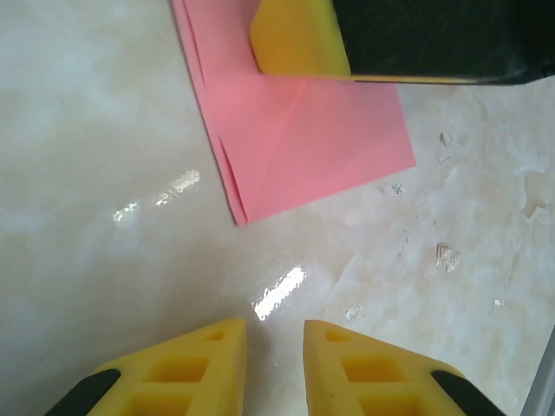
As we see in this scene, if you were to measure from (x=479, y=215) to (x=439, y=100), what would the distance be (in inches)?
2.46

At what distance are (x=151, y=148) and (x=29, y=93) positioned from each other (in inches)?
1.13

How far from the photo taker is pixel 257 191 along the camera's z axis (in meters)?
0.106

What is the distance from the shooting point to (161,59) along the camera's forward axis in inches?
3.68

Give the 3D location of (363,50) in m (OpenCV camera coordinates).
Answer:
(0.019, -0.033, 0.070)

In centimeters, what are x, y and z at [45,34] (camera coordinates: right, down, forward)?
(-5.3, -4.1, 7.9)

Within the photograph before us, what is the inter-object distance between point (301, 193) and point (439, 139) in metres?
0.089

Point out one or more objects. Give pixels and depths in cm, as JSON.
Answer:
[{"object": "paper", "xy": [303, 139], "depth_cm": 11.8}]

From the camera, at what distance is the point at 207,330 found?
0.268 feet

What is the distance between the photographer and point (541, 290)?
20.7 centimetres

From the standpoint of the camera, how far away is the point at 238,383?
3.15 inches

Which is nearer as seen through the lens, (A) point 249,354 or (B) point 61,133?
(B) point 61,133

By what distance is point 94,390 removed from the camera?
0.187ft

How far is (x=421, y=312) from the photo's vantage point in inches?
5.59

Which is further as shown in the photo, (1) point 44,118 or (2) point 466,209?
(2) point 466,209

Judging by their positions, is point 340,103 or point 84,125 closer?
point 84,125

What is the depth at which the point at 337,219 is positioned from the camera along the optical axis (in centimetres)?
12.3

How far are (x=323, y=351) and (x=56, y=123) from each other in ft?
0.259
